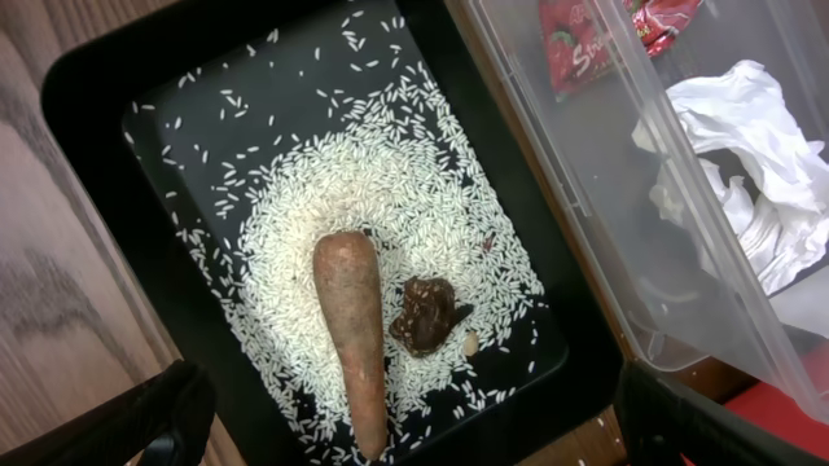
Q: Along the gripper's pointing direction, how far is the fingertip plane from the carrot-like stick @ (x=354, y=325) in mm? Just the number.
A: 98
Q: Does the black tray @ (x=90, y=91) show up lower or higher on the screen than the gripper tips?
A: higher
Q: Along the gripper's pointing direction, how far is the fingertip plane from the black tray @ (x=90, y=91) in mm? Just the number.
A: 138
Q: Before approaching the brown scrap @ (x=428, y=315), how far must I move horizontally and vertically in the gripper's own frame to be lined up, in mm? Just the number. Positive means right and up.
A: 7, -66
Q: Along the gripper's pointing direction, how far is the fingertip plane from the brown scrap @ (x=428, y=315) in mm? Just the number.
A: 112
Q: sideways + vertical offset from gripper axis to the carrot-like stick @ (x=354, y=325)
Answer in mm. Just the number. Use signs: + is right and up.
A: -30, -61
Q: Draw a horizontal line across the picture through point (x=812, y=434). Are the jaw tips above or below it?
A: above
